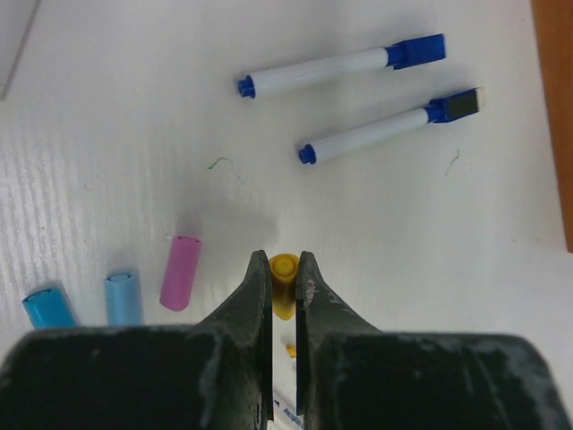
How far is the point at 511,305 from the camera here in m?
0.25

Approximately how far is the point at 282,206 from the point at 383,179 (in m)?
0.06

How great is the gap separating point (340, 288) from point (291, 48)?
0.399 feet

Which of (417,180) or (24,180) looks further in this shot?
(417,180)

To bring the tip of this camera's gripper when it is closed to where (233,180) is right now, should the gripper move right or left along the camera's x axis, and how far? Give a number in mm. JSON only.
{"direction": "left", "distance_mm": 24}

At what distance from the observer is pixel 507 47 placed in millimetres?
201

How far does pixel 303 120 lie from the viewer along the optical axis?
0.534 feet

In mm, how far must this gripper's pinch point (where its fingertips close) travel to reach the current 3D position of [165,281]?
53

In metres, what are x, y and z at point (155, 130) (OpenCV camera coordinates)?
(-0.055, -0.034, 0.140)

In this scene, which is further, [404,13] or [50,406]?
[404,13]

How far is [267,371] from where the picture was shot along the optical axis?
8.7 centimetres

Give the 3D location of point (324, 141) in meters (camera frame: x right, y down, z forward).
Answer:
(0.015, -0.034, 0.163)

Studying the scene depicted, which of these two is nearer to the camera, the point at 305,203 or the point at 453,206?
the point at 305,203

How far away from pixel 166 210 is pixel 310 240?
0.07 meters

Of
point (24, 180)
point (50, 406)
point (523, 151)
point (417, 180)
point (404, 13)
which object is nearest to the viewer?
point (50, 406)

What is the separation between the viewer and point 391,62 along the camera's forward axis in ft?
0.54

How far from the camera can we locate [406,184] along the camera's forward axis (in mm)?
193

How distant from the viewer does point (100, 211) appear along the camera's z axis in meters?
0.14

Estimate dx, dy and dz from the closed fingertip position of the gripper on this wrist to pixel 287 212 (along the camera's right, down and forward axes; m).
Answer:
(0.000, -0.020, 0.020)

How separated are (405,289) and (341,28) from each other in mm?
146

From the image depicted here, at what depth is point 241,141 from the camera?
15.4 cm

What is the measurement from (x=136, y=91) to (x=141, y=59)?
0.040ft

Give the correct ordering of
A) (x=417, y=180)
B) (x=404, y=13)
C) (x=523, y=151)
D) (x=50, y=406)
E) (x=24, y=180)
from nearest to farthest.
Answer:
(x=50, y=406), (x=24, y=180), (x=404, y=13), (x=417, y=180), (x=523, y=151)

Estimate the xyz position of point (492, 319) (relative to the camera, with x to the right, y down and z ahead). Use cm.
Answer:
(14.2, 7.4, 24.5)

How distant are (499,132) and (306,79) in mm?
133

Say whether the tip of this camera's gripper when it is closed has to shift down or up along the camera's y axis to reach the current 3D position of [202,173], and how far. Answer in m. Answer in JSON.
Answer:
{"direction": "up", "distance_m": 0.037}

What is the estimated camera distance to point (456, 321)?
0.23m
